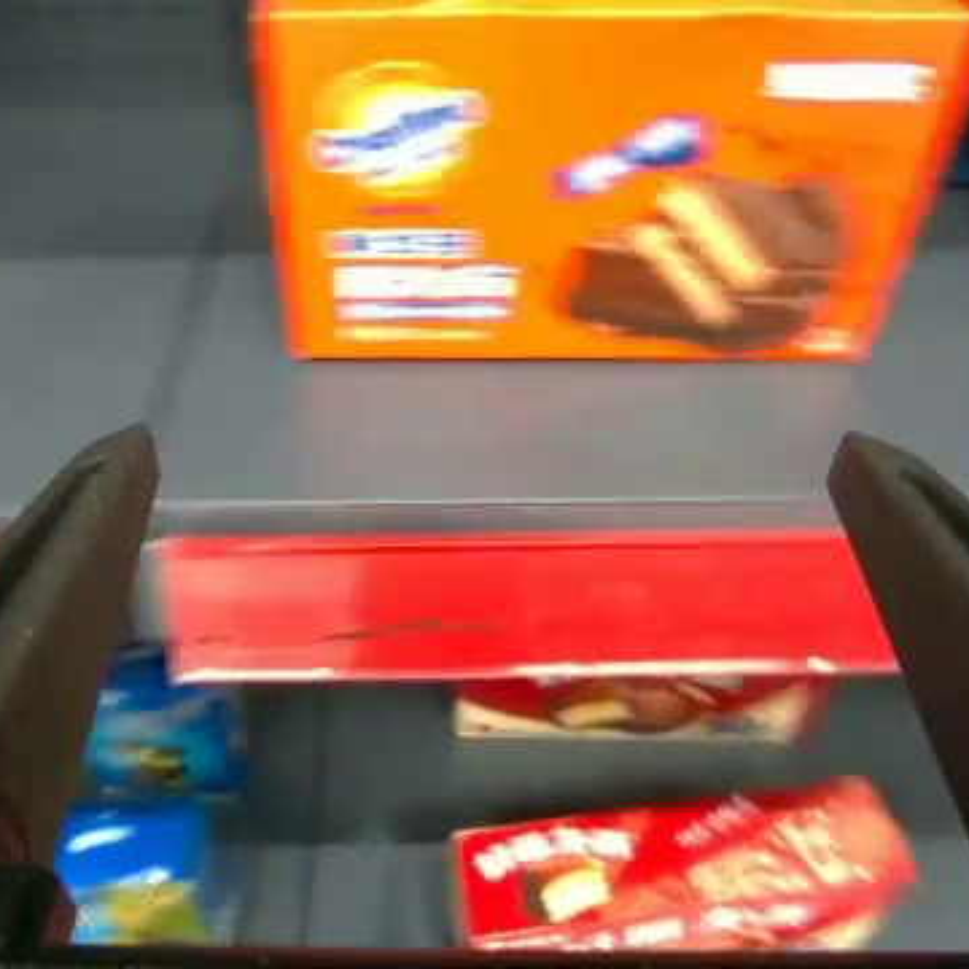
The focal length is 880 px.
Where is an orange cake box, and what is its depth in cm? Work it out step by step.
Position in the image: (612, 178)
Edge pixels: (270, 178), (938, 178)
Span in pixels = 938 − 270 = 668 px
Actual span ≈ 18.0 cm
Distance = focal length × actual span / span in pixels = 880 × 18.0 / 668 = 23.7 cm
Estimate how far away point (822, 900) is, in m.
0.454
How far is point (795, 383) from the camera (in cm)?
26.6
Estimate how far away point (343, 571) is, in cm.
23.2
